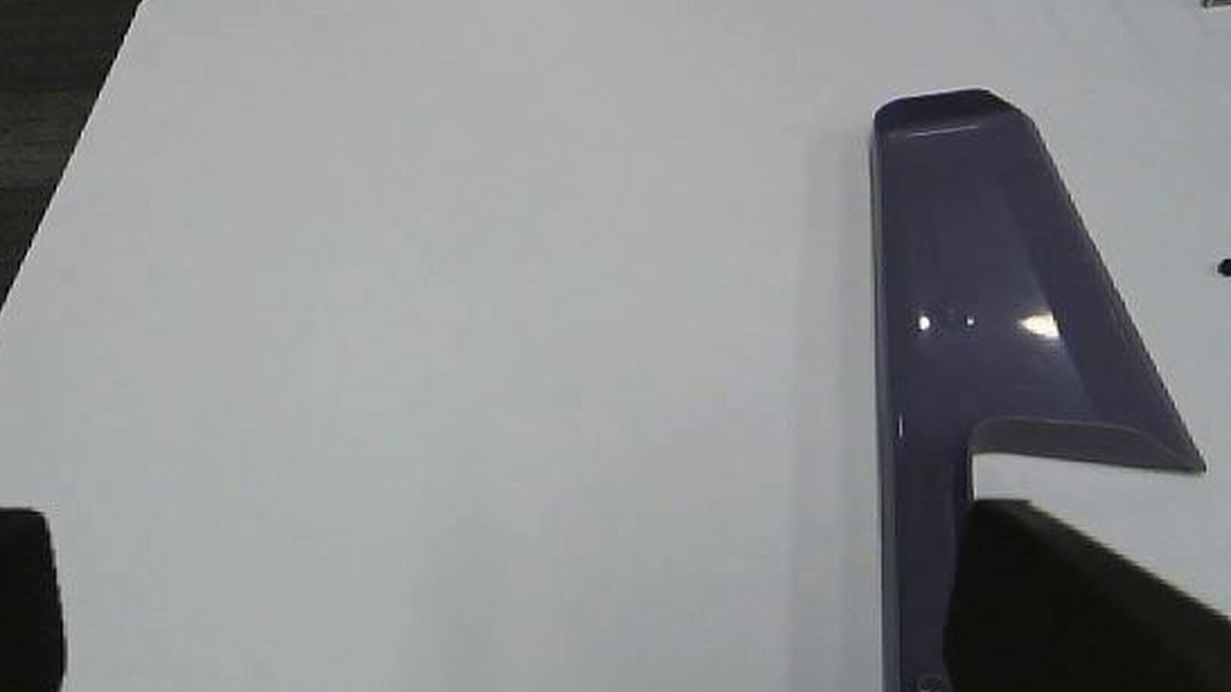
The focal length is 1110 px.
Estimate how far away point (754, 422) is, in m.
0.449
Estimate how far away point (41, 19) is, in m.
1.983
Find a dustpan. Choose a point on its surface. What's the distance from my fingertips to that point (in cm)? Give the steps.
Where the fingertips would meet: at (504, 581), depth ≈ 12.1 cm
Dustpan: at (993, 384), depth ≈ 44.5 cm
Ahead = object depth - fingertip depth = 44.5 - 12.1 = 32.4 cm
Right of the fingertips ≈ 19.4 cm
Down from the fingertips ≈ 0.6 cm
Distance = √(ahead² + right² + down²) = √(32.4² + 19.4² + 0.6²) = 37.8 cm
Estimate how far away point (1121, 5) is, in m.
0.606
